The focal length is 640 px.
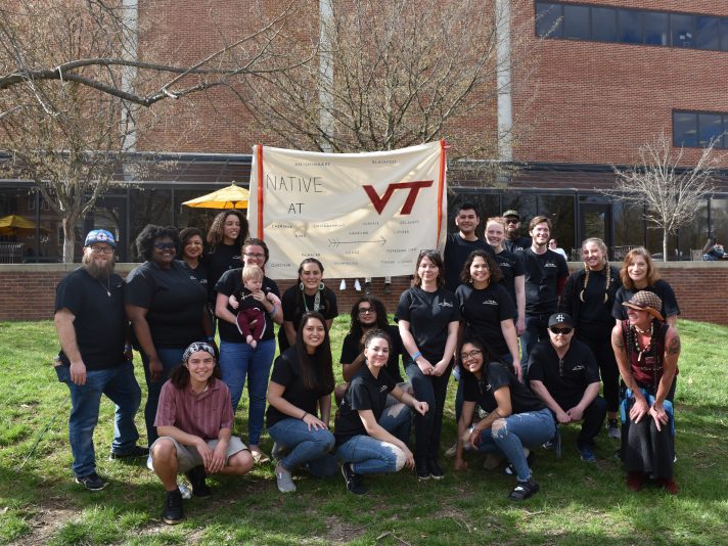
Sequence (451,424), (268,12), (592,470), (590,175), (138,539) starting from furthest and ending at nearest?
(590,175), (268,12), (451,424), (592,470), (138,539)

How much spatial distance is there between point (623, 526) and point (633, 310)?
1.54 metres

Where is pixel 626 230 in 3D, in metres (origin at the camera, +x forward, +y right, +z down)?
(21.93, 9.03, -1.46)

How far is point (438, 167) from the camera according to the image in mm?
5843

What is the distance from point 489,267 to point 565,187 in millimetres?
17063

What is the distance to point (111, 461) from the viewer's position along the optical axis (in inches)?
205

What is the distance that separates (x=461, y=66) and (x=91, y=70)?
7.38 metres

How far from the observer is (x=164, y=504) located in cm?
448

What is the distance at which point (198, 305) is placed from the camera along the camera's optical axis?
16.1 ft

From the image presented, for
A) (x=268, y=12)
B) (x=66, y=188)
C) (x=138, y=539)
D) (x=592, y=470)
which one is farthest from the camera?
(x=268, y=12)

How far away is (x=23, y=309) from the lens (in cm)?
1186

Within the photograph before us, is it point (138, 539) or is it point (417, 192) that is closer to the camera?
point (138, 539)

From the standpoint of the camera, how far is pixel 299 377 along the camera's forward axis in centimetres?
482

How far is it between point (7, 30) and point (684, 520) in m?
6.58

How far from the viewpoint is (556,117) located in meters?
22.4

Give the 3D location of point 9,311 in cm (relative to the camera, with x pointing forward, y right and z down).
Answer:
(1182, -654, 71)

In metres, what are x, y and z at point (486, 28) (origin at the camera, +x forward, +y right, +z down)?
(13.69, 2.62, -5.26)

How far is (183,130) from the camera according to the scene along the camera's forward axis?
686 inches

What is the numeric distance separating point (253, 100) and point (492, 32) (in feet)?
17.1

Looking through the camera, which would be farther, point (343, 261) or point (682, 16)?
point (682, 16)

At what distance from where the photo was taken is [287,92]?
12713 millimetres

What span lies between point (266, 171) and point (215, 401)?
2.15 metres

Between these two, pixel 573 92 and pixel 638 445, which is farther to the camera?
pixel 573 92
